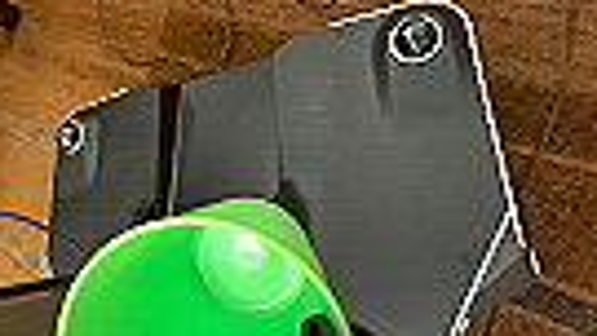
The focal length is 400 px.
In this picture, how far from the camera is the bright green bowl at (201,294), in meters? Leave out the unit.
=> 0.175
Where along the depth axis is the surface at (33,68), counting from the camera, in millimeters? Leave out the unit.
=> 1082
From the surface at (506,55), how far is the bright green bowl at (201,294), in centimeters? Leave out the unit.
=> 66.2
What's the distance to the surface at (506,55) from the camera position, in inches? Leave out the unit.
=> 26.1
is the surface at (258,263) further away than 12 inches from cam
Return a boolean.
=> false
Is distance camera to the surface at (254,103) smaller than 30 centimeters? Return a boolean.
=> false
